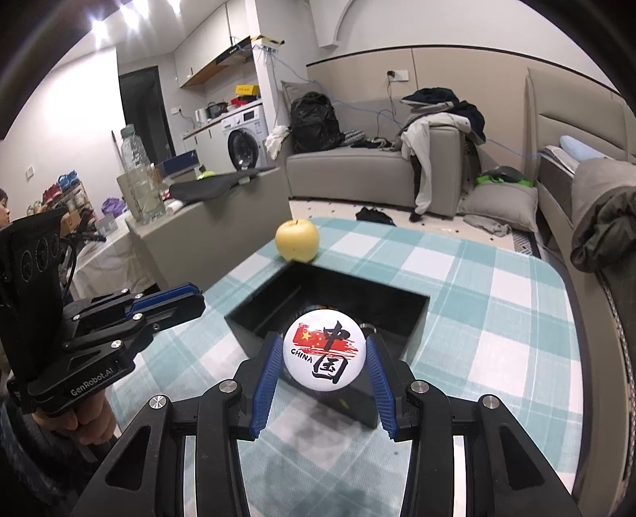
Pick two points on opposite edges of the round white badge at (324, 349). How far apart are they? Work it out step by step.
Real size: about 4.2 cm
Opposite edges: (324, 309), (324, 391)
Size in the image = 391 - 309 = 82 px
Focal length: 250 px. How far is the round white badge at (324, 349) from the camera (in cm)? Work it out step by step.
Depth = focal length * real size / size in the image = 250 * 4.2 / 82 = 12.8 cm
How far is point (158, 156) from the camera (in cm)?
263.0
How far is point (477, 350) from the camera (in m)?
0.23
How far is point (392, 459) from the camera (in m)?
0.16
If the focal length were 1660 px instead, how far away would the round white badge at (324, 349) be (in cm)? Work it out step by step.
Depth = focal length * real size / size in the image = 1660 * 4.2 / 82 = 85.0 cm
